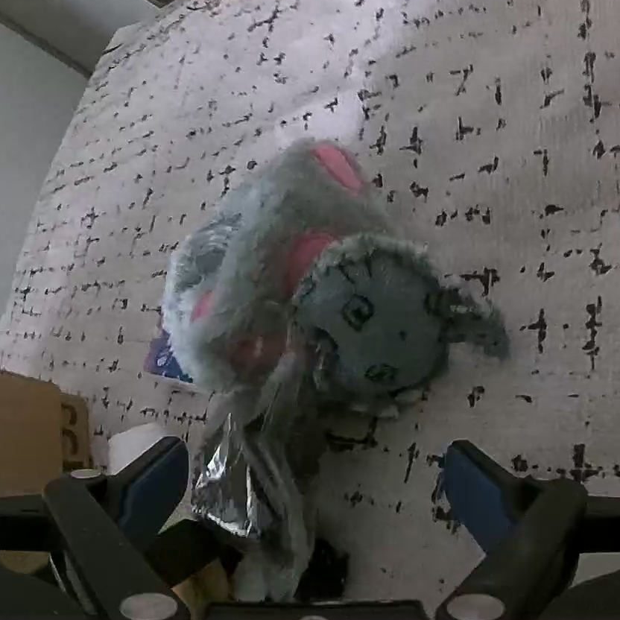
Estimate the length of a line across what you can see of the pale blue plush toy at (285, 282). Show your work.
True size ≈ 9.2 cm
Opposite edges: (217, 208), (393, 398)
Apparent size = sqrt((393 - 217)^2 + (398 - 208)^2) = 259 px
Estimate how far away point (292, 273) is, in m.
0.169
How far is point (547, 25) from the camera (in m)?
0.203
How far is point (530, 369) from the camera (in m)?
0.166
